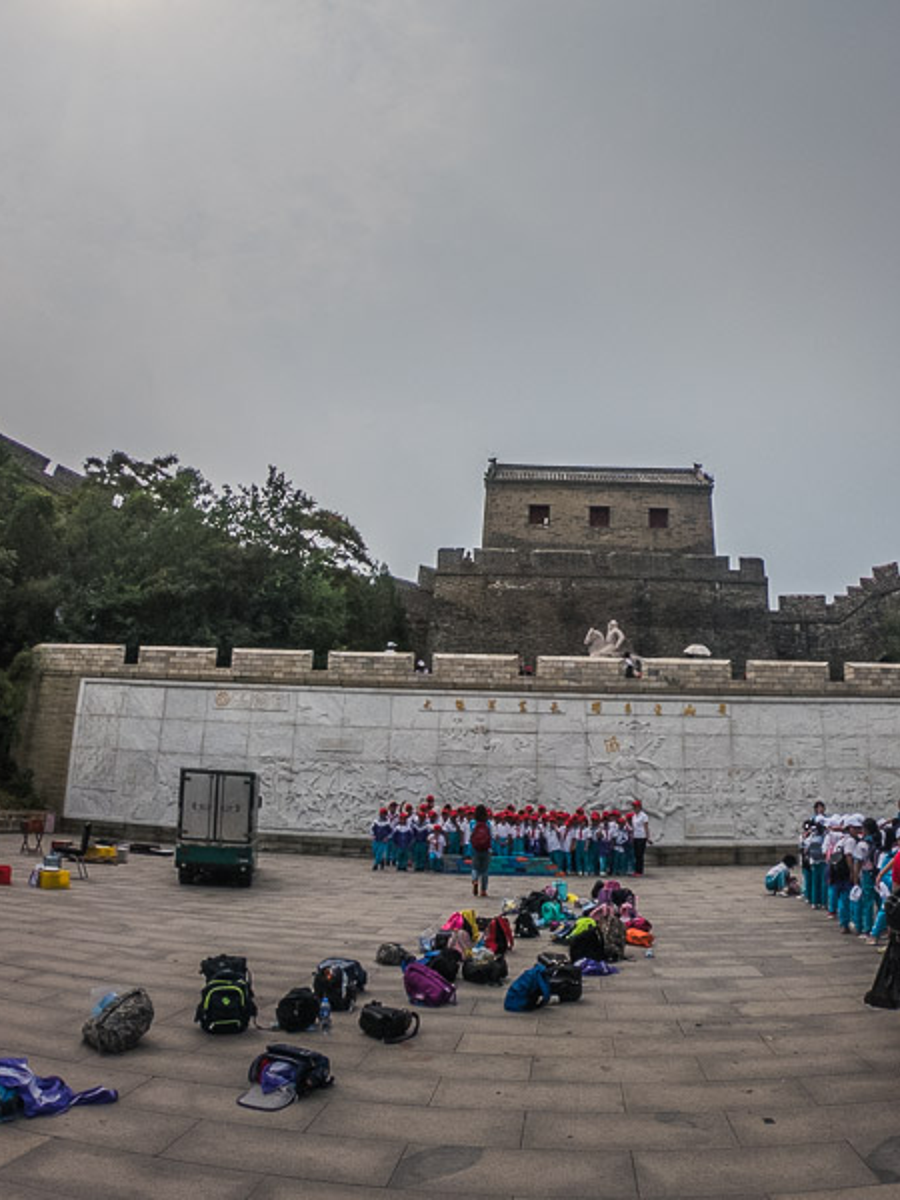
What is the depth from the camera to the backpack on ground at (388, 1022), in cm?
548.0
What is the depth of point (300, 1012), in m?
5.512
